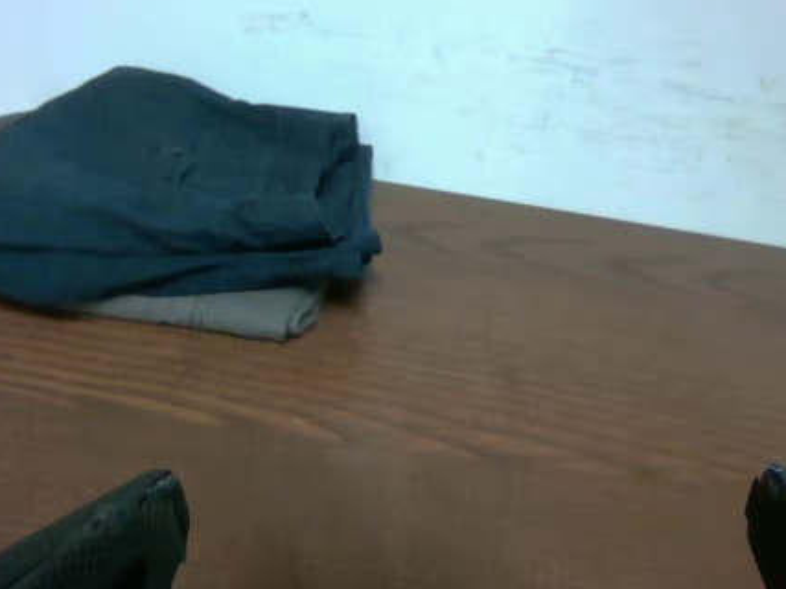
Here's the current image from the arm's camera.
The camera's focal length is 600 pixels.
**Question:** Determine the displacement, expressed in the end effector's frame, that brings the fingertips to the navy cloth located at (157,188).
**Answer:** Move 8.2 inches to the left, 1.7 inches down and 12.4 inches forward.

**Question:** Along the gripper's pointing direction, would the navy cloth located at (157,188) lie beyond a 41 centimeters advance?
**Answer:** no

